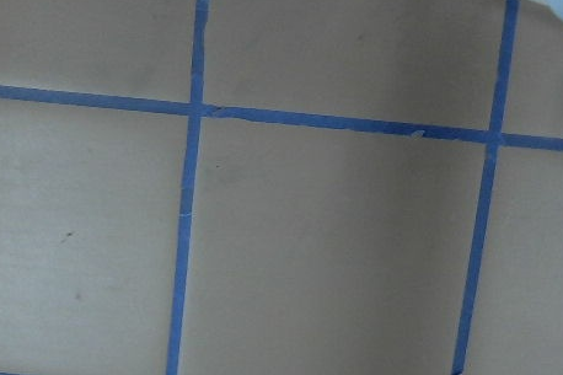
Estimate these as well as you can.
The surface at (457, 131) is 0.0 inches above the table.
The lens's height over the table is 18.1 inches.
